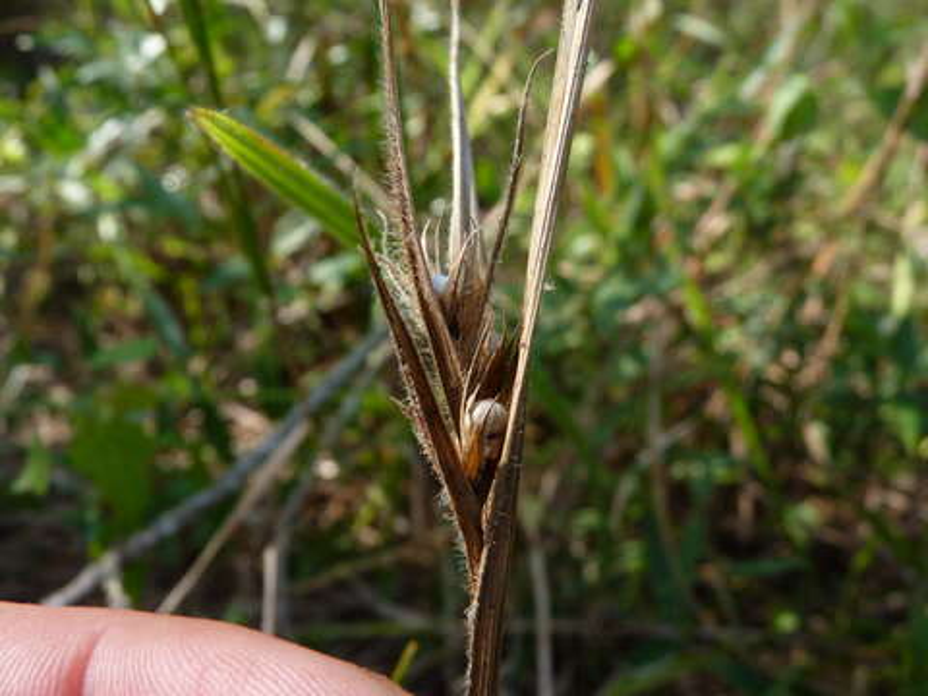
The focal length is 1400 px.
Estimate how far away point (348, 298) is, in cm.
21.2
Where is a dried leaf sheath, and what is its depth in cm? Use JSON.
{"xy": [428, 412], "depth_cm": 9.2}
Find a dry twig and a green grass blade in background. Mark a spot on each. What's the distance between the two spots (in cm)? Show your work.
Dry twig: at (217, 488), depth ≈ 16.1 cm
Green grass blade in background: at (281, 173), depth ≈ 11.8 cm
Difference in the image plane ≈ 3.4 cm
Depth difference = 16.1 - 11.8 = 4.3 cm
Total distance = √(difference in the image plane² + depth difference²) = √(3.4² + 4.3²) = 5.5 cm
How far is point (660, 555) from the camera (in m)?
0.175
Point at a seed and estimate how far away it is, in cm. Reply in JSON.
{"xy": [484, 435], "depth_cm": 9.4}
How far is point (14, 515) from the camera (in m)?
0.209
